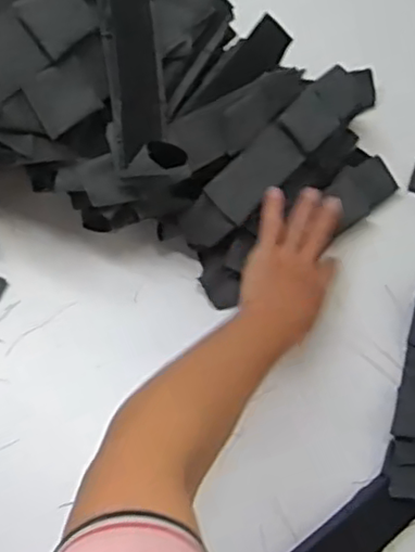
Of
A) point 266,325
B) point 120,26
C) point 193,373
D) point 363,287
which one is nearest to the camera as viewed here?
point 193,373

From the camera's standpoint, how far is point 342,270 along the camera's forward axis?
0.672 metres

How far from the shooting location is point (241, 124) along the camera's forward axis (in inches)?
23.91

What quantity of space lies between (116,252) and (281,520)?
304 millimetres

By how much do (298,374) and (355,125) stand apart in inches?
11.47

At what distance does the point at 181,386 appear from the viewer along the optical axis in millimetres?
371

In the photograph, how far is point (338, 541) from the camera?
0.557 meters

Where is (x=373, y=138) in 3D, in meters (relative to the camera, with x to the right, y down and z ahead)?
(0.183, -0.152, 0.737)

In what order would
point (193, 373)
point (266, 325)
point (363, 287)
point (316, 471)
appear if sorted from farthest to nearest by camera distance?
1. point (363, 287)
2. point (316, 471)
3. point (266, 325)
4. point (193, 373)

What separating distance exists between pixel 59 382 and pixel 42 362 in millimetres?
25

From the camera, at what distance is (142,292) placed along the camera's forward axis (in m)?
0.659

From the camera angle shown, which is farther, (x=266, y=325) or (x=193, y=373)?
(x=266, y=325)

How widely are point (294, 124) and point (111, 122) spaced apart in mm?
179

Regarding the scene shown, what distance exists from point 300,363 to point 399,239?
0.167 metres

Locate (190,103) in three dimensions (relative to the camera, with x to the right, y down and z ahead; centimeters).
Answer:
(-1.5, -15.4, 60.2)

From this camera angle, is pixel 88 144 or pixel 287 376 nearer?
pixel 88 144

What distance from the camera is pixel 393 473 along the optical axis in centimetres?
57.1

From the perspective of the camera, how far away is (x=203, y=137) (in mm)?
594

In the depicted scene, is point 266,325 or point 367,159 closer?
point 266,325

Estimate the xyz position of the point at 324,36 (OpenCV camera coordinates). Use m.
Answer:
(0.163, -0.335, 0.941)

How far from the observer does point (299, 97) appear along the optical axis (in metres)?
0.644

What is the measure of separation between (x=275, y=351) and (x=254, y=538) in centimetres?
19.3

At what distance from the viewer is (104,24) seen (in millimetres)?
530
